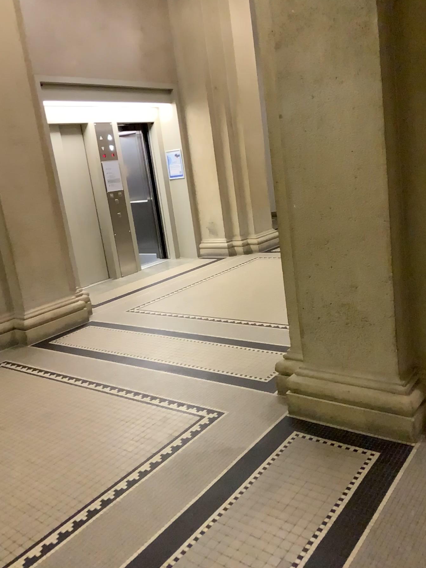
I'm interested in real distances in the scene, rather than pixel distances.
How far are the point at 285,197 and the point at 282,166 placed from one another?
16 centimetres

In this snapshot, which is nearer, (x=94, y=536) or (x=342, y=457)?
(x=94, y=536)

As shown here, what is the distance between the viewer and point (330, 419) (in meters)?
2.71

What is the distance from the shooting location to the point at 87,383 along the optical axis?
3.73m

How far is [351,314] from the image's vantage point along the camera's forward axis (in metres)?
2.57

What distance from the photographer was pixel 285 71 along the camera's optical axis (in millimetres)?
2472

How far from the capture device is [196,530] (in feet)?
6.76

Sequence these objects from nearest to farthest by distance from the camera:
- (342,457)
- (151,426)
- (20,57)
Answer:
(342,457) < (151,426) < (20,57)

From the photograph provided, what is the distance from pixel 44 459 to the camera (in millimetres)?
2749

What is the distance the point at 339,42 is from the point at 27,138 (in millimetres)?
3513

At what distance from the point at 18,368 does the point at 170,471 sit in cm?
224

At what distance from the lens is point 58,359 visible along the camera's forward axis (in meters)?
4.29

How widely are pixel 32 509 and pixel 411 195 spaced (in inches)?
90.7

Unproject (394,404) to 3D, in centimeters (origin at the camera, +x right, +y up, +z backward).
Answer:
(90, -60, -250)

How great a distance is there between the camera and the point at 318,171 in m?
2.49

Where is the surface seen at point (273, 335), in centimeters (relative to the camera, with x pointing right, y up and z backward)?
(50, -43, -422)

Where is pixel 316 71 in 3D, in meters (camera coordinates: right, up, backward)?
(0.49, 1.00, -2.35)

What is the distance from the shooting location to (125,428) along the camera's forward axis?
297 cm

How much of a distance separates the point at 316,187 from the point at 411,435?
4.23 ft

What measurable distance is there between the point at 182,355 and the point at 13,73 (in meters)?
3.02

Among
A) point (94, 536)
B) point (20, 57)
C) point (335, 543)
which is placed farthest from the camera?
point (20, 57)

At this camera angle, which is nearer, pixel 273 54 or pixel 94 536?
pixel 94 536

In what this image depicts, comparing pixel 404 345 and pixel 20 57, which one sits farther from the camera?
pixel 20 57
